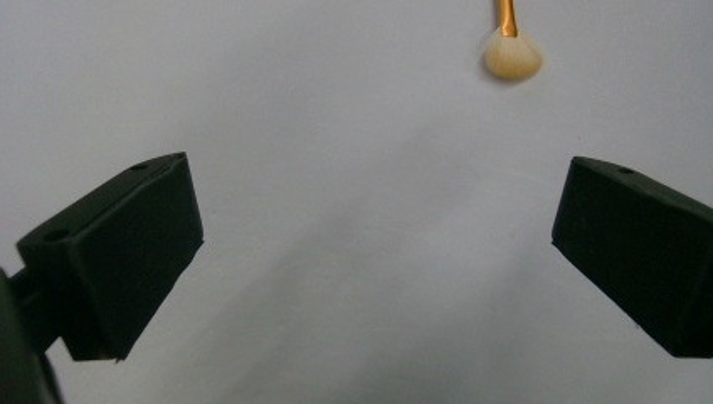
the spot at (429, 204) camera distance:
15.9 cm
